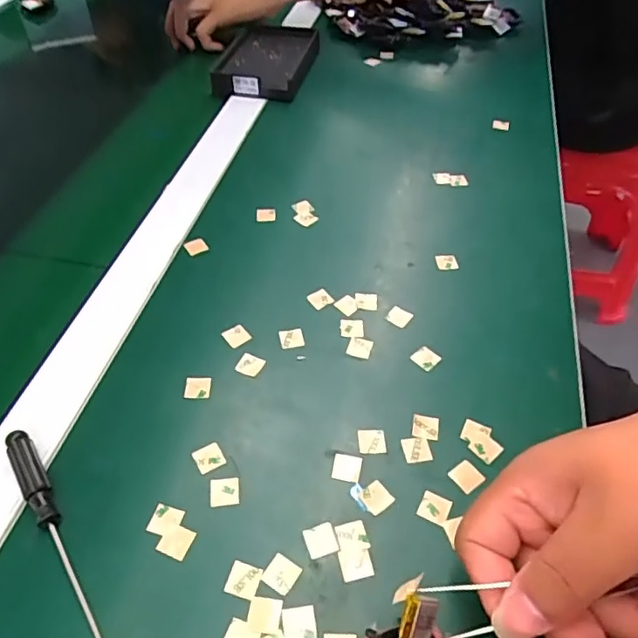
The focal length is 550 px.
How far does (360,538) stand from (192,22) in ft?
2.016

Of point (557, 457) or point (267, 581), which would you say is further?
point (267, 581)

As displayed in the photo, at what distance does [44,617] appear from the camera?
256 mm

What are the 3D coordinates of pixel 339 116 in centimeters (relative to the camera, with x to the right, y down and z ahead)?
(2.1, -21.5, 59.3)

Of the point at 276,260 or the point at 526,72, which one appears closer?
the point at 276,260

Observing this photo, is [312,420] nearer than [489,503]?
No

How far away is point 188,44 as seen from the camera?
2.234 feet

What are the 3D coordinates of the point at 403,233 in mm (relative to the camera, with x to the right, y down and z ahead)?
(69, -69, 452)

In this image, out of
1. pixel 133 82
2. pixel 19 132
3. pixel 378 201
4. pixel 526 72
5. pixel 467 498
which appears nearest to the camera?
pixel 467 498

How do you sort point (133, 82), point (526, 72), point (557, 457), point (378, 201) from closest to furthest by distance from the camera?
point (557, 457) → point (378, 201) → point (526, 72) → point (133, 82)

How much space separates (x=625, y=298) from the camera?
51.39 inches

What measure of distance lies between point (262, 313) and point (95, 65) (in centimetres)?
139.9

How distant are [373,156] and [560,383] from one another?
28.2cm

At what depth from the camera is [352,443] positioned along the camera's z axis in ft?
1.059

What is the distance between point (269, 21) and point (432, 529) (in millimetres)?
618

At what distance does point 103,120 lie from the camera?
5.471 ft

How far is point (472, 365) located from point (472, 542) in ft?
0.473

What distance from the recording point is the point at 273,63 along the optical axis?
62.1 cm

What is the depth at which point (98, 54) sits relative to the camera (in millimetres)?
1454

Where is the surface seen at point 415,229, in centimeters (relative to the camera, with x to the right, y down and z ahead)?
(7.9, -7.3, 45.5)

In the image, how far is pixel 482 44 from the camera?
0.703 m

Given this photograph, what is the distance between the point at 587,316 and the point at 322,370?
46.30 inches

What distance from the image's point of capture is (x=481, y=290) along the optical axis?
416 millimetres
